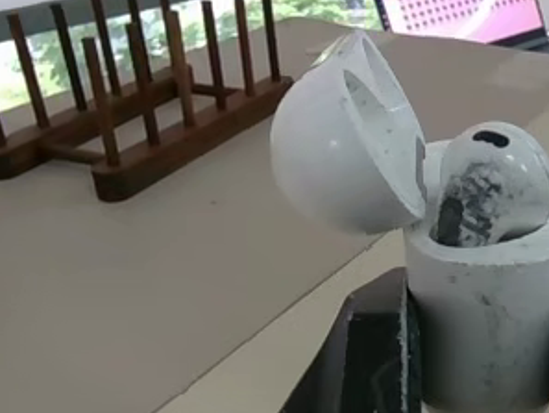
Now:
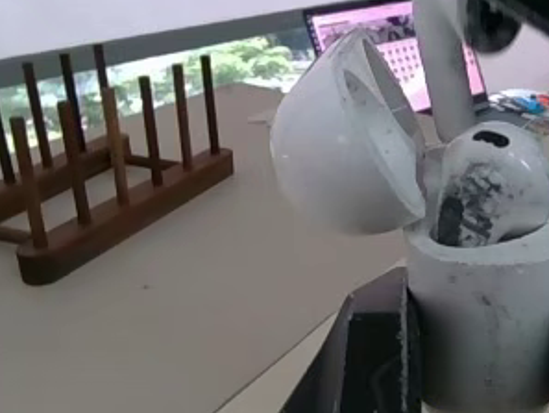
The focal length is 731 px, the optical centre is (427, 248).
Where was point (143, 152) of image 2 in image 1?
[207, 81]
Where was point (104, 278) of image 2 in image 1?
[174, 196]
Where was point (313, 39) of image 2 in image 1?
out of view
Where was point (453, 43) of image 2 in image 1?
moved
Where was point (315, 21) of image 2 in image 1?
out of view
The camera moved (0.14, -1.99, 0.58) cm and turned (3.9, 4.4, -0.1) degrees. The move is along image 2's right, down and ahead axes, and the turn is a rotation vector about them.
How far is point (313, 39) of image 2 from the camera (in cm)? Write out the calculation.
Match in image 1: out of view, so can't triangulate
Estimated depth: about 103.7 cm
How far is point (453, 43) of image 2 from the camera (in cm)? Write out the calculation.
Match in image 1: it moved, so can't triangulate
Estimated depth: about 8.7 cm
